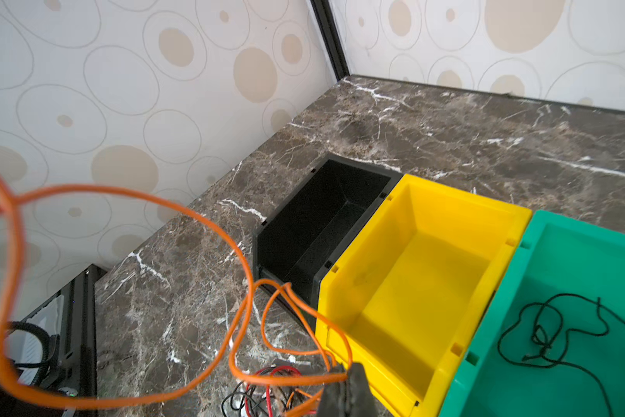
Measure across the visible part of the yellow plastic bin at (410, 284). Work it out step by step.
Real size ~ 12.0 cm
Opposite edges: (336, 261), (476, 326)
Size in the image = sqrt((476 - 336)**2 + (326 - 261)**2) = 154 px
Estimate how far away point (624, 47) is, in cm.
32.1
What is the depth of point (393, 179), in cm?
27.8
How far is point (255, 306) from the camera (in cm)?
34.2
